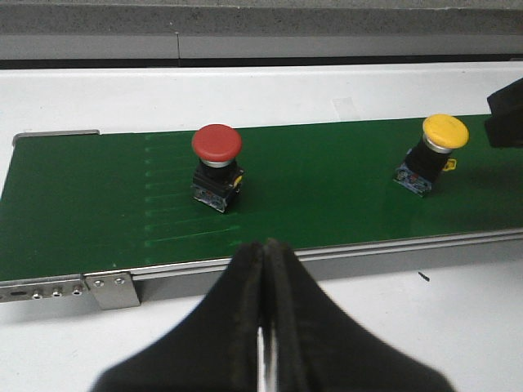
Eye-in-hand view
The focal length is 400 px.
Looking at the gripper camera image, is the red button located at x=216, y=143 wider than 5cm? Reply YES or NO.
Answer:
NO.
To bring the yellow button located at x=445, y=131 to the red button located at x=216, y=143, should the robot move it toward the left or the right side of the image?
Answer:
left
